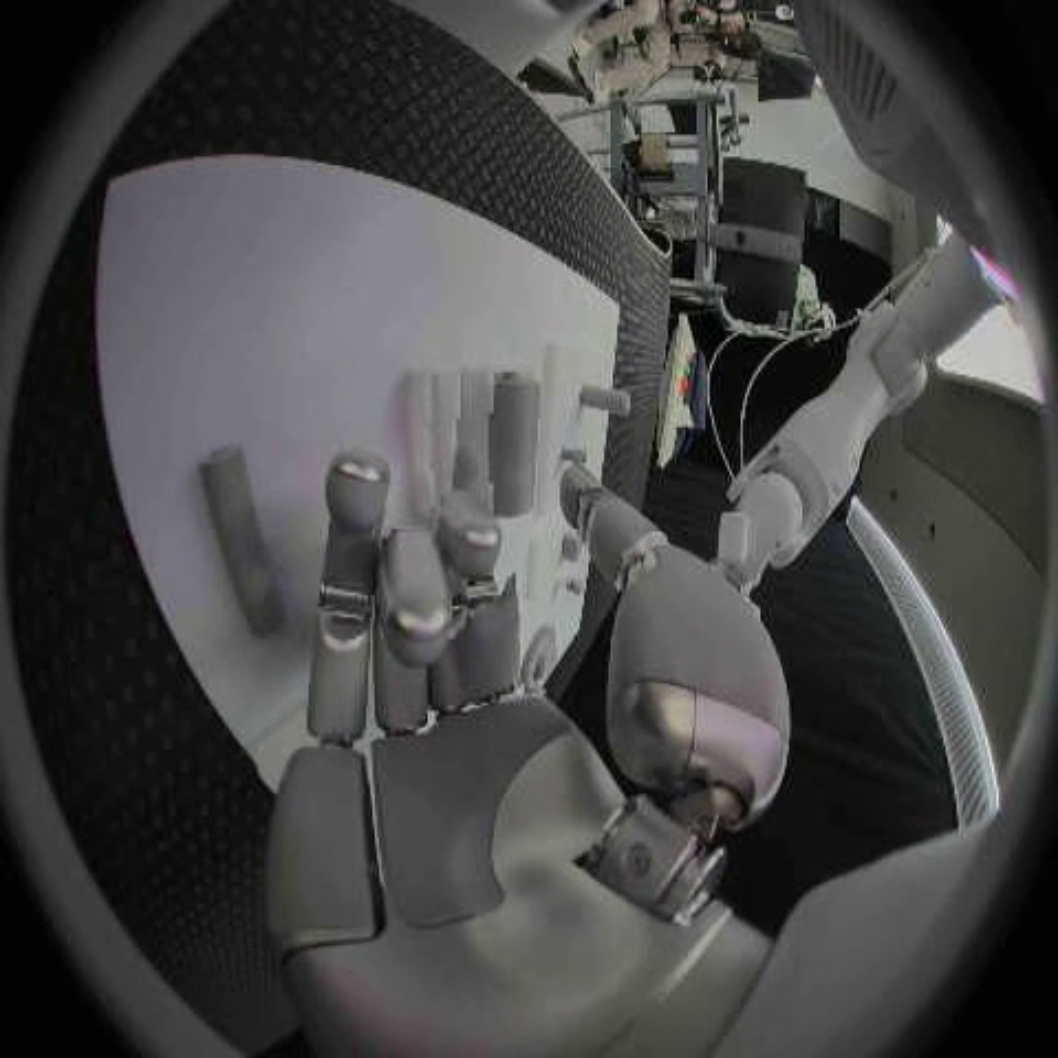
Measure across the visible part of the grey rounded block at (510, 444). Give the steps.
Real size ≈ 2.4 cm
Endpoints: (490, 444), (536, 444)
Apparent size = 536 - 490 = 46 px
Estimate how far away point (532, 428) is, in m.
0.151
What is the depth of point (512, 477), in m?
0.156
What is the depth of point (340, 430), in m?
0.099
